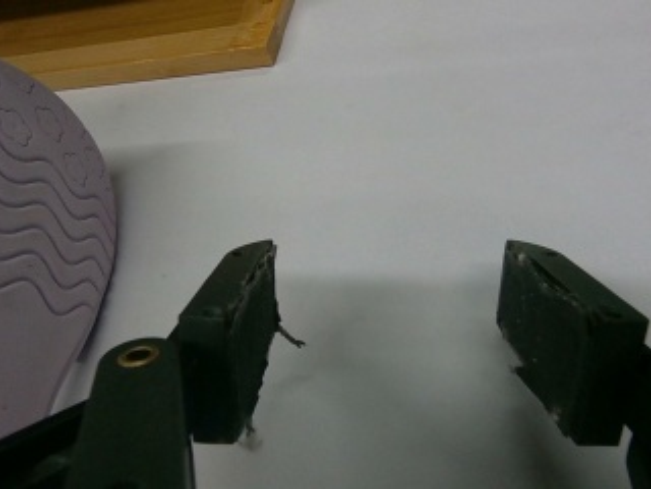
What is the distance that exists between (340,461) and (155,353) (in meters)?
0.058

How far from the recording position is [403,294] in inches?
4.78

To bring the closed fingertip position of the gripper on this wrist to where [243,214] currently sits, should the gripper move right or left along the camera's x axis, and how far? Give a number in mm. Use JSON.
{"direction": "left", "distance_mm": 43}

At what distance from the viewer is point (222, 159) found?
0.169 meters

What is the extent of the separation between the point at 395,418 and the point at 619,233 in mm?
77

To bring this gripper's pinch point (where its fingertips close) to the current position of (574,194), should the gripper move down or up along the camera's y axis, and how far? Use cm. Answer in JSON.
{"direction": "up", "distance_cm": 2.1}

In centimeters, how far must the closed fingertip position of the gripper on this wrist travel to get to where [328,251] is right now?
2.8

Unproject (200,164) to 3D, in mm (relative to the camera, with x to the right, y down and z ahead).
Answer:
(-47, -31, 171)

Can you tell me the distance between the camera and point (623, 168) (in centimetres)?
12.5

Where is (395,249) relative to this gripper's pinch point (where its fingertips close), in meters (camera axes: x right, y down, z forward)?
(0.006, -0.005, 0.018)

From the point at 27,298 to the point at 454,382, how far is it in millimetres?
108

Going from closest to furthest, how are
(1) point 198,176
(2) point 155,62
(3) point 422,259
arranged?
(3) point 422,259
(1) point 198,176
(2) point 155,62

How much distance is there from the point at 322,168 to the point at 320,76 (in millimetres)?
51

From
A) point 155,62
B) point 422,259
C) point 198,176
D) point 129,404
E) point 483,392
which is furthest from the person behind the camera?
point 155,62

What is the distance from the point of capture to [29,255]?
117mm

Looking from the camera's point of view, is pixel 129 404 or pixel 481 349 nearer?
pixel 129 404

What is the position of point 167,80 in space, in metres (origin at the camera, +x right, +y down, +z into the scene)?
(-0.072, -0.076, 0.208)

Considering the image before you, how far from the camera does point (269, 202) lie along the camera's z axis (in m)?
0.152

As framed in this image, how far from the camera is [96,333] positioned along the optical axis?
0.140m

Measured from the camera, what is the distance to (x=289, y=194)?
0.151 m

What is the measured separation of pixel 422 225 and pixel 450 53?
0.081 metres

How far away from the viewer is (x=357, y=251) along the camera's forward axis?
0.133 meters

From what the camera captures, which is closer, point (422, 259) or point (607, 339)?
point (607, 339)

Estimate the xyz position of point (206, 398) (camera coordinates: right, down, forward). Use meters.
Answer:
(-0.019, 0.024, 0.071)

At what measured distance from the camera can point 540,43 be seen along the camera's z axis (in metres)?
0.161

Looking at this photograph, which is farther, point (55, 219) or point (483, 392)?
point (55, 219)

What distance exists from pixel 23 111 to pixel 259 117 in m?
0.077
